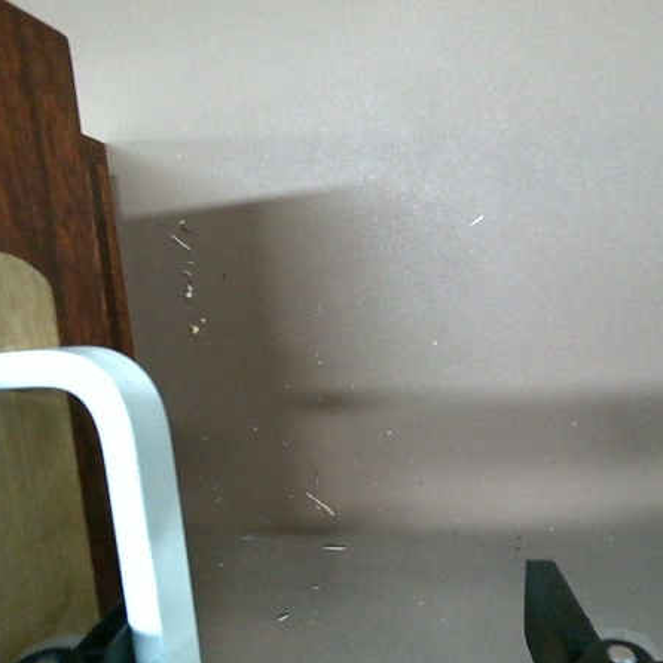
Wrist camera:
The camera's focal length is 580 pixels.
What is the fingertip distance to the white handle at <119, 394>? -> Distance is 8.9 cm.
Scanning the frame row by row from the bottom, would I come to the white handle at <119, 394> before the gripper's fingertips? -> No.
